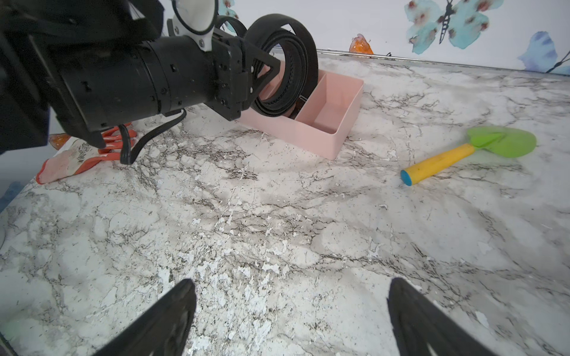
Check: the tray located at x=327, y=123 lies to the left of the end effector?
No.
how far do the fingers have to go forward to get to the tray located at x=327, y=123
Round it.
Roughly 13 inches.
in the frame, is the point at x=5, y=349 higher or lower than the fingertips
Lower.
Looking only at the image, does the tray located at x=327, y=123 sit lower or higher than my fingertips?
Higher.
